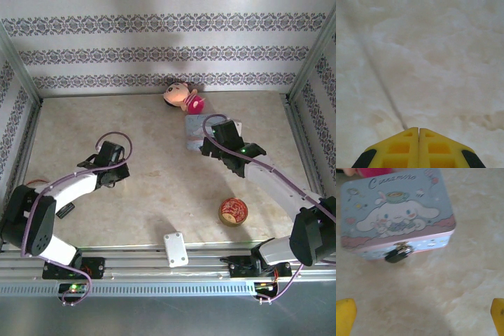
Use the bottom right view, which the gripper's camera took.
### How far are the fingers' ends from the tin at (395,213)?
0.160 m

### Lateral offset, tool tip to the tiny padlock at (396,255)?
0.044 m to the left

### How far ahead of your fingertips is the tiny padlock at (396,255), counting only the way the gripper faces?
0.140 m

